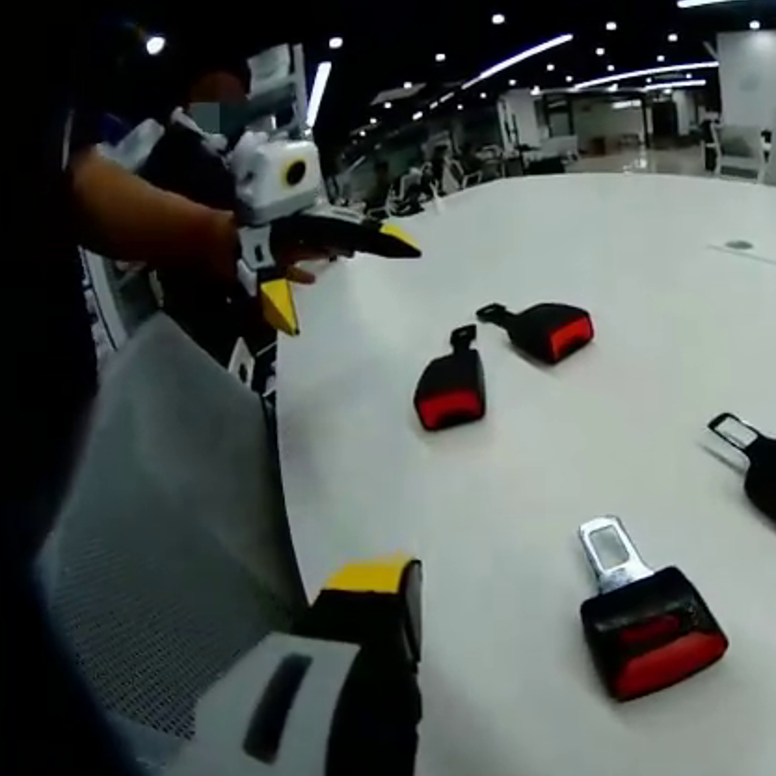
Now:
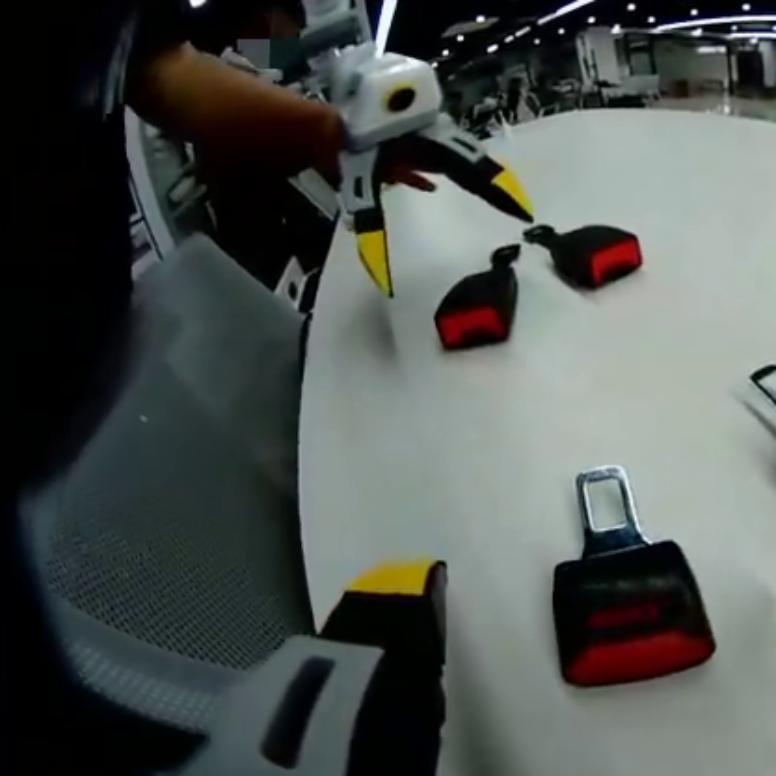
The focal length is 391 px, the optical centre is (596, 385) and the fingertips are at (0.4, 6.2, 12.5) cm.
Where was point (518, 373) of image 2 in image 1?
[499, 447]
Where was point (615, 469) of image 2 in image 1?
[610, 518]
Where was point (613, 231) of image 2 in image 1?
[565, 308]
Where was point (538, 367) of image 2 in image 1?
[517, 440]
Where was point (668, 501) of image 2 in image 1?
[659, 538]
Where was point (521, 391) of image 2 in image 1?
[507, 463]
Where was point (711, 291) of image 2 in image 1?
[659, 353]
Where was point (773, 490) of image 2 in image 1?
[743, 513]
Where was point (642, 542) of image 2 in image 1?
[647, 572]
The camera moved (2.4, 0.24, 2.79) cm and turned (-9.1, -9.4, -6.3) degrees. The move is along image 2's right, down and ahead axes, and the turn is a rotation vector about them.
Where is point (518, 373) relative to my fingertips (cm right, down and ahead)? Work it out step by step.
Same point in image 1: (499, 447)
Lens distortion: small
Without the rotation = (499, 447) rotated by (9.1, 9.4, 6.3) degrees = (563, 376)
Disparity in x = 563 − 518 = 45 px
Pixels from centre = 563 − 596 = -33 px
Depth = (focal length × move right − pixels from centre × move ahead) / disparity = (391 × 2.4 − (-33) × 2.79) / 45 = (938.4 − (-92.07)) / 45 = 1030.47 / 45 = 22.9 cm
Right of the camera = (x − centre x) × depth / focal length = (518 − 596) × 22.9 / 391 = -4.6 cm
Down from the camera = (y − centre y) × depth / focal length = (373 − 385) × 22.9 / 391 = -0.7 cm
Offset = (right, down, depth) − fingertips = (-4.6, -0.7, 22.9) − (0.4, 6.2, 12.5) = (-5.0, -6.9, 10.4) cm
Between the fingers? no
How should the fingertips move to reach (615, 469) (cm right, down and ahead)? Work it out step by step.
Same point in image 1: (610, 518)
Lens distortion: small
Without the rotation = (610, 518) rotated by (9.1, 9.4, 6.3) degrees = (662, 457)
Disparity in x = 662 − 615 = 47 px
Pixels from centre = 662 − 596 = 66 px
Depth = (focal length × move right − pixels from centre × move ahead) / disparity = (391 × 2.4 − 66 × 2.79) / 47 = (938.4 − 184.14) / 47 = 754.26 / 47 = 16.0 cm
Right of the camera = (x − centre x) × depth / focal length = (615 − 596) × 16.0 / 391 = 0.8 cm
Down from the camera = (y − centre y) × depth / focal length = (469 − 385) × 16.0 / 391 = 3.4 cm
Offset = (right, down, depth) − fingertips = (0.8, 3.4, 16.0) − (0.4, 6.2, 12.5) = (0.4, -2.8, 3.5) cm
Between the fingers? no
